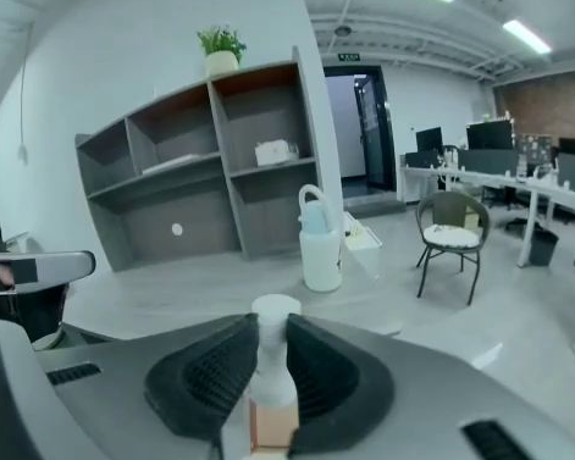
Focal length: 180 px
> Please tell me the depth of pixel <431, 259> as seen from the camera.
About 145.6 cm.
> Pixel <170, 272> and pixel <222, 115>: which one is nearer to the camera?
Pixel <222, 115>.
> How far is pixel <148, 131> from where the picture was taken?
About 49.6 cm.
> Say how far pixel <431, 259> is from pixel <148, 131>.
About 212.1 cm.
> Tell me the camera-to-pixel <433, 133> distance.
About 191.5 cm.
